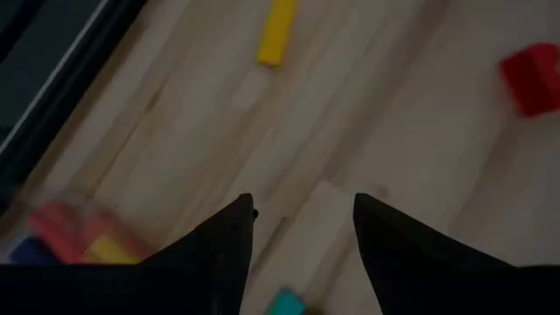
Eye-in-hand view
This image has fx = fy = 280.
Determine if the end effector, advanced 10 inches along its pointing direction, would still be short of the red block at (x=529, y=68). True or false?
false

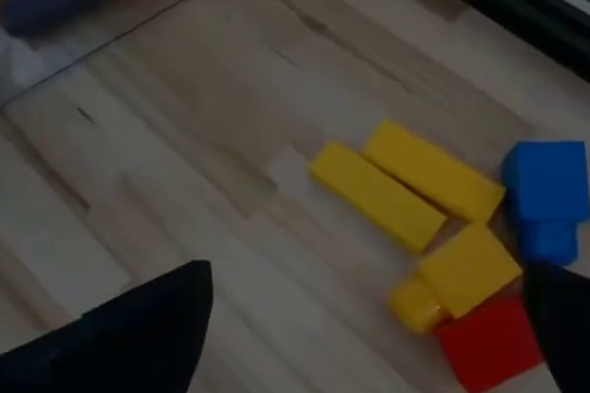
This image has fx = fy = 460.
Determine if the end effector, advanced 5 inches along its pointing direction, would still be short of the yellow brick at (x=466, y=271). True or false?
false

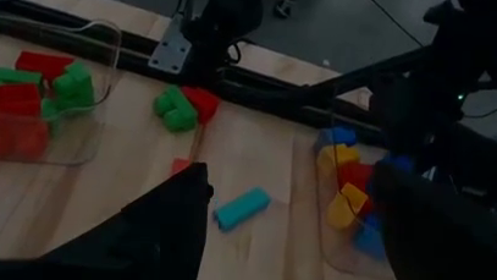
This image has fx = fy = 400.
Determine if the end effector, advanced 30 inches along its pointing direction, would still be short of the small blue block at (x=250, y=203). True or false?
false

